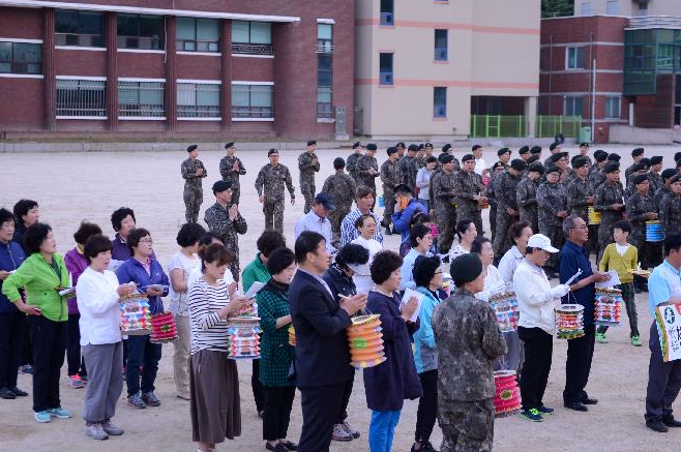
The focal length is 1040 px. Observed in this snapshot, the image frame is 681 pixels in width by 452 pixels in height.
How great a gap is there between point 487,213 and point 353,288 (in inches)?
696

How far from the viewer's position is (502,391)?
24.6 feet

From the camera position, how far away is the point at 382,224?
22145 mm

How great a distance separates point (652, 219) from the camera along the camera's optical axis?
1574cm

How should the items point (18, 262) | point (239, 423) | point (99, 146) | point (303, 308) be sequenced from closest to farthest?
1. point (303, 308)
2. point (239, 423)
3. point (18, 262)
4. point (99, 146)

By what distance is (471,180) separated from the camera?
1814 cm

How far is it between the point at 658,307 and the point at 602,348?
3.84 meters

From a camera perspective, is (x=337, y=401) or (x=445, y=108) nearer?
(x=337, y=401)

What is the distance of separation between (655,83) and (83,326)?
6522 cm

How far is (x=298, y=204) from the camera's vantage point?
28.4 meters

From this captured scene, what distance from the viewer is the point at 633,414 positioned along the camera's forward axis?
378 inches

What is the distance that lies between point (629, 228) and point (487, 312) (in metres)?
5.62

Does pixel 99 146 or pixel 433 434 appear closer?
pixel 433 434

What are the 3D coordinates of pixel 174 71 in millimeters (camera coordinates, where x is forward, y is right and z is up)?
(54452, -8643, 8019)

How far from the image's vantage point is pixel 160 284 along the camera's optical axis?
9.50m

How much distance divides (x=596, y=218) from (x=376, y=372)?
9954mm

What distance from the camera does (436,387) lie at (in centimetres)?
816

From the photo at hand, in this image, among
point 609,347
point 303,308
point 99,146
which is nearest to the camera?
point 303,308

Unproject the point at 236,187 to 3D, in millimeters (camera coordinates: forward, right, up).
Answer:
(20708, -2065, 759)

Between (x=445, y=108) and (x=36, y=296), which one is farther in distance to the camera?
(x=445, y=108)

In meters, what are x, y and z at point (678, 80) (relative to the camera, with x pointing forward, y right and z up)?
(69.05, 22.35, 9.65)

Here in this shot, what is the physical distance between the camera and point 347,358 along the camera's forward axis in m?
6.97

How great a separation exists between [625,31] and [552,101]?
662 cm
